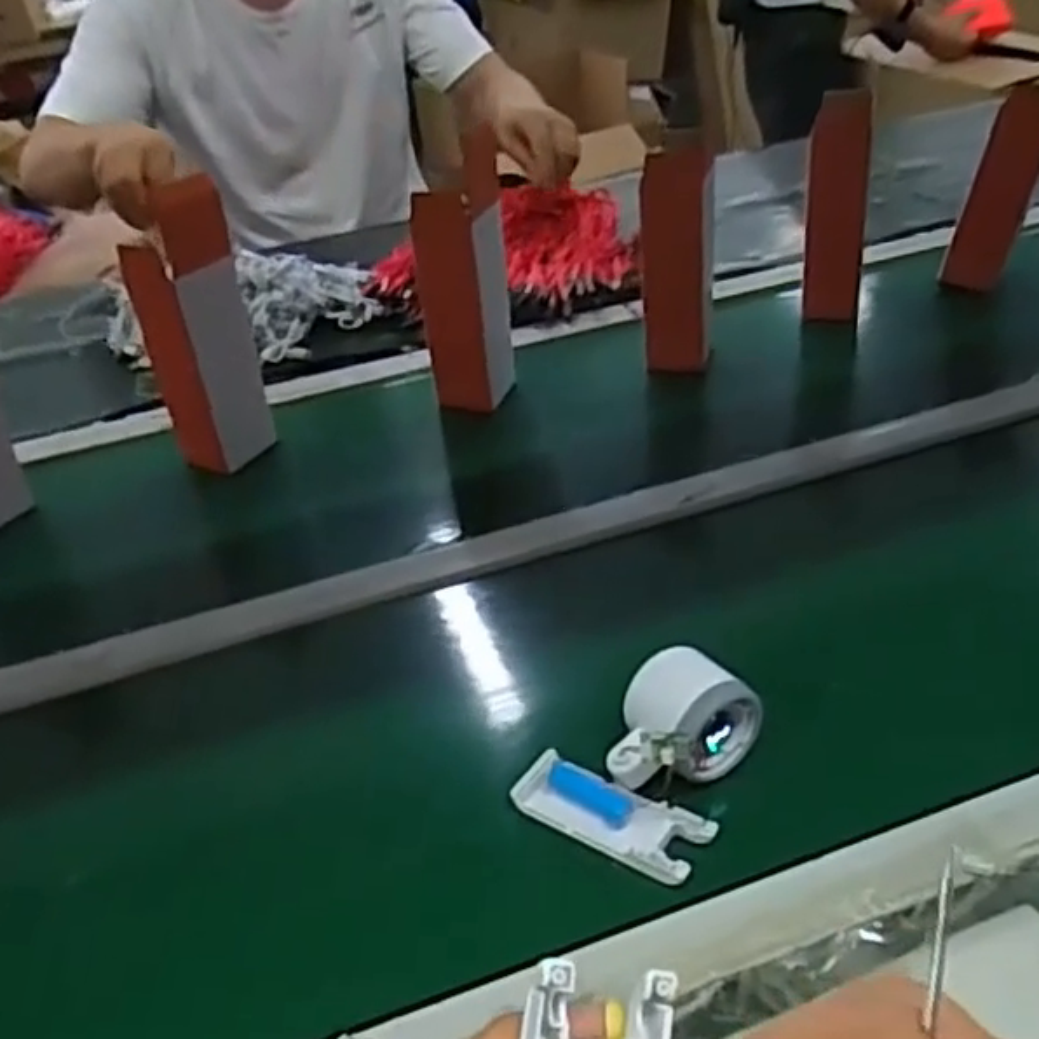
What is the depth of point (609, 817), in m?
0.539
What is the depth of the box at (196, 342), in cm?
87.1
